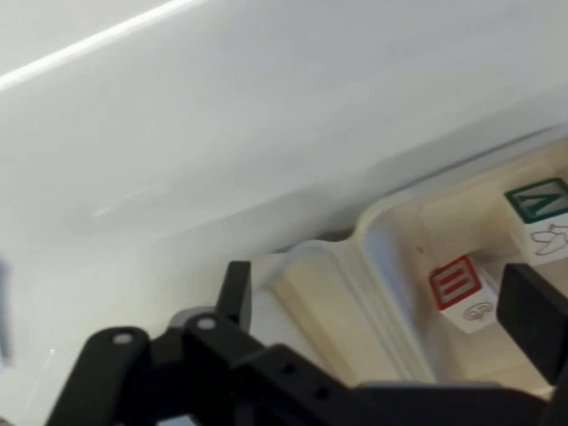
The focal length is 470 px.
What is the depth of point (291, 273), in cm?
27.0
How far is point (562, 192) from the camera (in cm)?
24.3
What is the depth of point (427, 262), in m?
0.29
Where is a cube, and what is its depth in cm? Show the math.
Pixel: (546, 207)
Edge pixels: (538, 181), (559, 259)
Size in the image = √((559 - 538)² + (259 - 181)²) = 81 px
True size ≈ 4.3 cm
Distance = focal length · true size / size in the image = 470 · 4.3 / 81 = 25.0 cm
